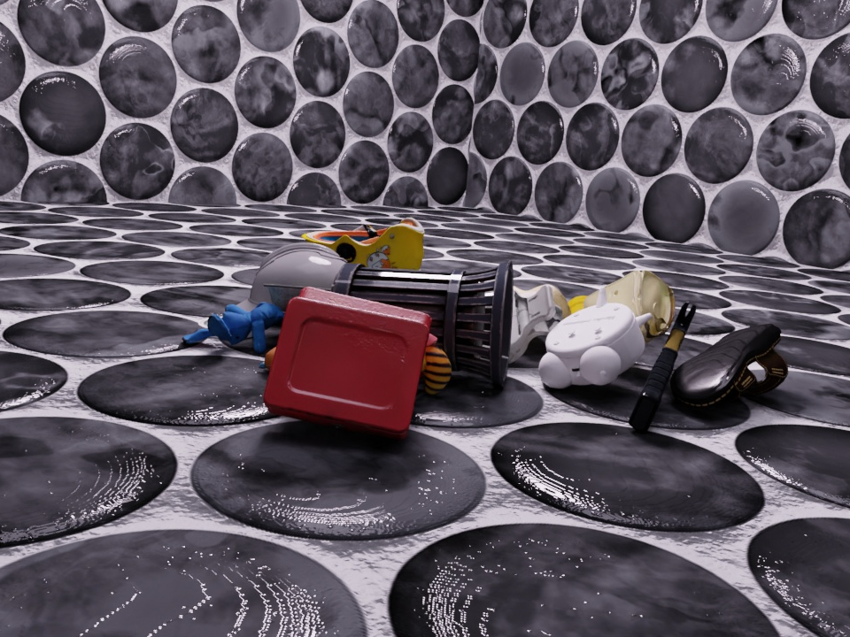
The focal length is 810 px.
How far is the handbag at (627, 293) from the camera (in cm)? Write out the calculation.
Opposite edges: (590, 294), (665, 332)
Real span across the line of sight ~ 12.6 cm
Span in pixels = sqrt((665 - 590)**2 + (332 - 294)**2) = 84 px
Distance from the camera = focal length * real span / span in pixels = 810 * 12.6 / 84 = 121.5 cm
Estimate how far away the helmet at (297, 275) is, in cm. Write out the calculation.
Opposite edges: (238, 304), (346, 263)
Real span across the line of sight ~ 19.4 cm
Span in pixels = sqrt((346 - 238)**2 + (304 - 263)**2) = 116 px
Distance from the camera = focal length * real span / span in pixels = 810 * 19.4 / 116 = 135.5 cm
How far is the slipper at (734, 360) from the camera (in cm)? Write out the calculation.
Opposite edges: (670, 387), (785, 362)
Real span across the line of sight ~ 16.0 cm
Span in pixels = sqrt((785 - 670)**2 + (387 - 362)**2) = 118 px
Distance from the camera = focal length * real span / span in pixels = 810 * 16.0 / 118 = 109.8 cm
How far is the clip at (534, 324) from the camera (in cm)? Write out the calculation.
Opposite edges: (507, 354), (567, 301)
Real span across the line of sight ~ 11.8 cm
Span in pixels = sqrt((567 - 507)**2 + (354 - 301)**2) = 80 px
Distance from the camera = focal length * real span / span in pixels = 810 * 11.8 / 80 = 119.5 cm
